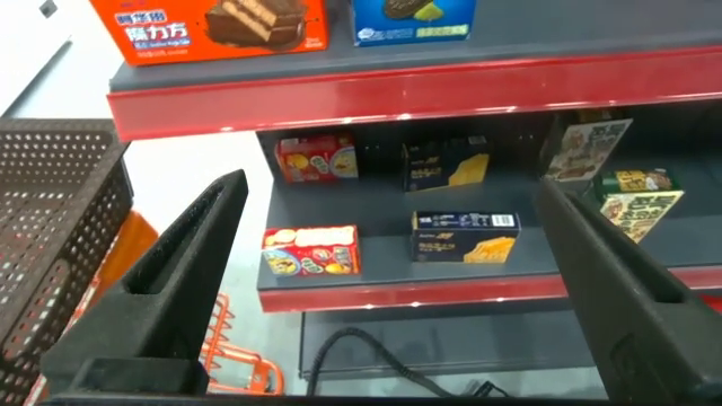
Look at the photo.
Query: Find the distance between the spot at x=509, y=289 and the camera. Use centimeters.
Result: 64.1 centimeters
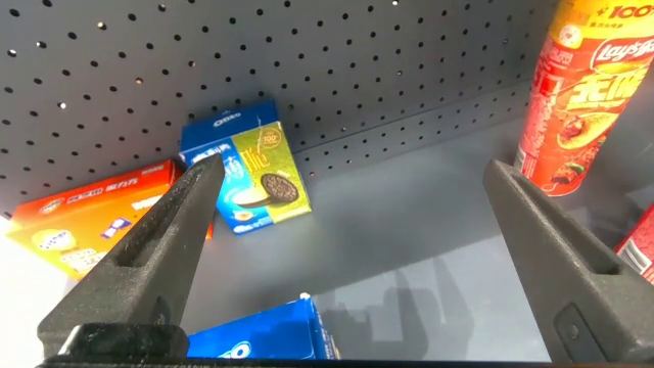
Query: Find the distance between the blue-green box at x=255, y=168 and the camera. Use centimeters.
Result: 34.3 centimeters
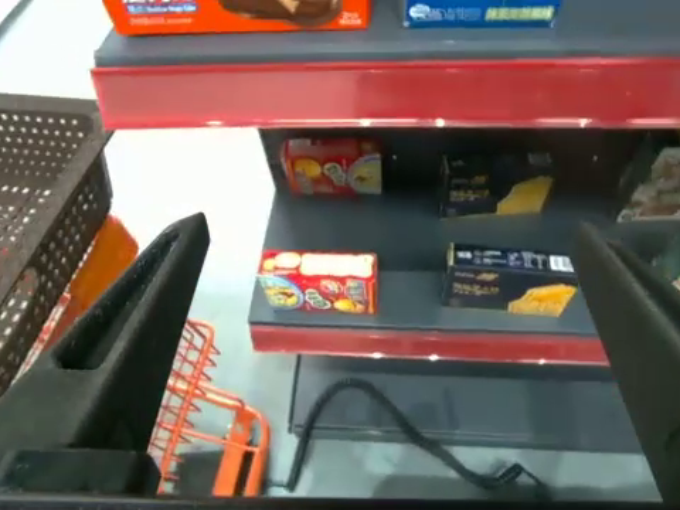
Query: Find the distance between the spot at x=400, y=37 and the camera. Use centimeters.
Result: 30.0 centimeters
